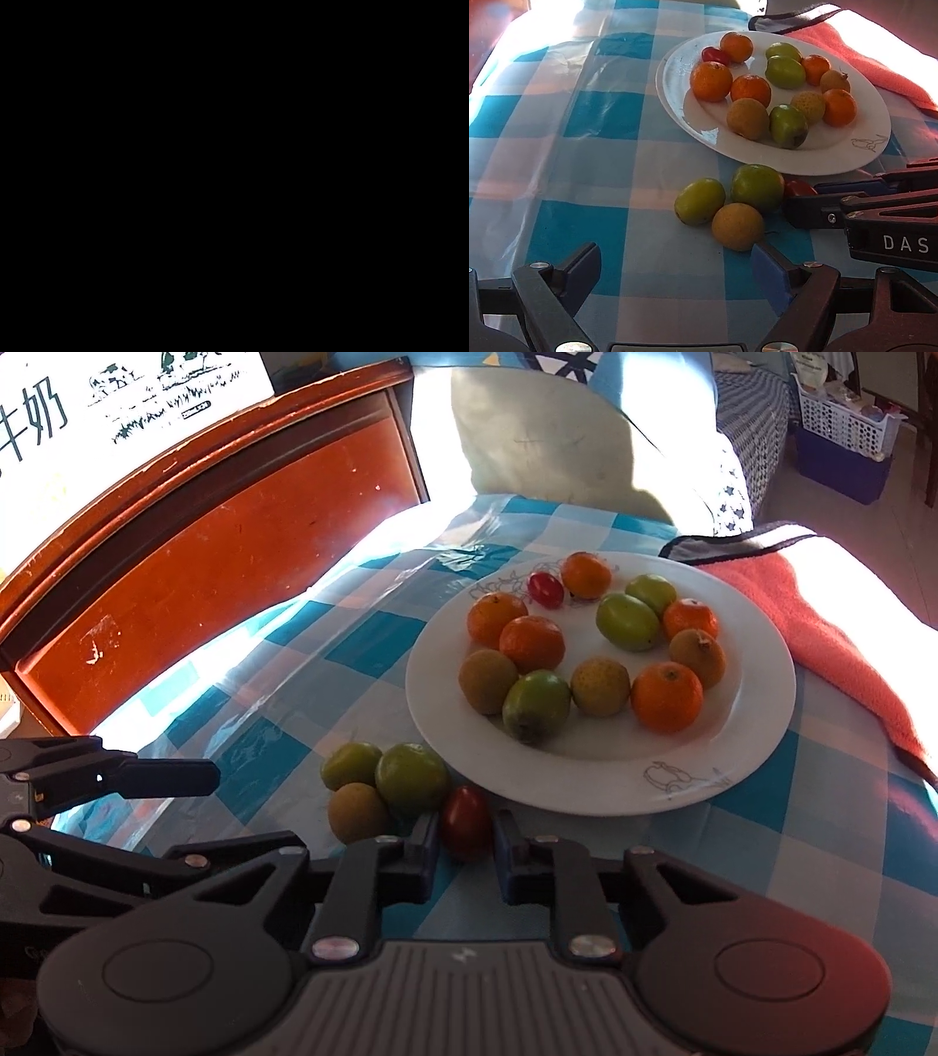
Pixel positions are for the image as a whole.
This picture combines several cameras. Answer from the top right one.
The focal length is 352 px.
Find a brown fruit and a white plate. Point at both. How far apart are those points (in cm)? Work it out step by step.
Brown fruit: pixel (738, 226), depth ≈ 18.4 cm
White plate: pixel (842, 162), depth ≈ 22.5 cm
Offset across the image ≈ 8.8 cm
Depth offset = 22.5 - 18.4 = 4.1 cm
Distance = sqrt(offset across the image^2 + depth offset^2) = sqrt(8.8^2 + 4.1^2) = 9.7 cm
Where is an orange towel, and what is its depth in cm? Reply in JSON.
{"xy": [890, 63], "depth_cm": 32.3}
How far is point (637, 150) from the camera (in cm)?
24.3
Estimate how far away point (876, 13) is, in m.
1.375
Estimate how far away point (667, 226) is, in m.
0.205
